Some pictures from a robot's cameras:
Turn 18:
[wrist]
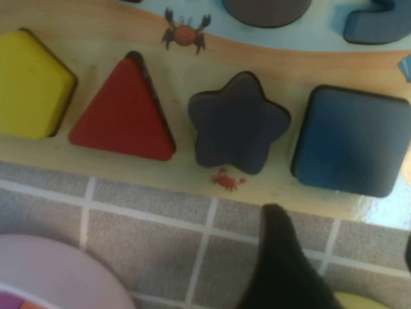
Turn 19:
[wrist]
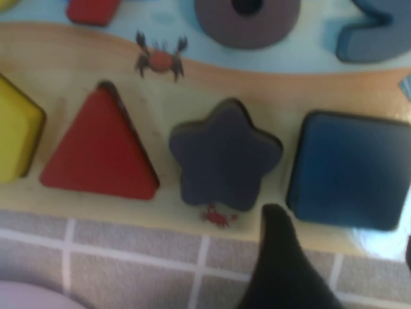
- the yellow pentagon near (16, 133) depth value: 0.118 m
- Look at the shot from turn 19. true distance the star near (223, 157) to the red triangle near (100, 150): 0.038 m
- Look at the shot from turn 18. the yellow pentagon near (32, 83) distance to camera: 0.130 m
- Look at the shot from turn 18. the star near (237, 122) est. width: 0.032 m
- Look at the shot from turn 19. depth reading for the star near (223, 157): 0.118 m
